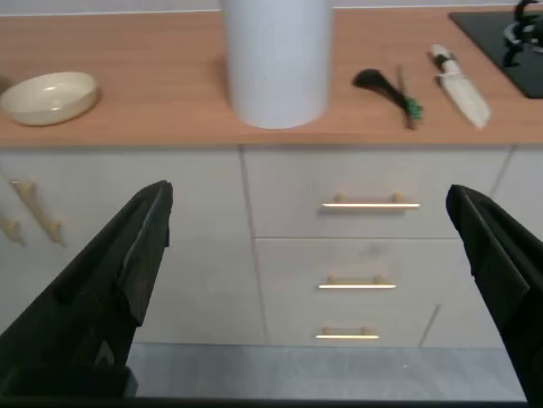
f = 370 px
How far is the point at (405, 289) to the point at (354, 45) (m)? I'd say 0.486 m.
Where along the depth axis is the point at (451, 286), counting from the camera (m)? Looks like 0.730 m.
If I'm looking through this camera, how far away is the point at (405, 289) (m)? Somewhere near 0.742 m.
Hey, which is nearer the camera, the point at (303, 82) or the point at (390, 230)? Closer: the point at (303, 82)
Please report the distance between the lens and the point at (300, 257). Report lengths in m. It's about 0.680 m away.
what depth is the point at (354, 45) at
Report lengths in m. That's 0.672 m.
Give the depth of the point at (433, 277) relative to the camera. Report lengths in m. I'd say 0.710 m.
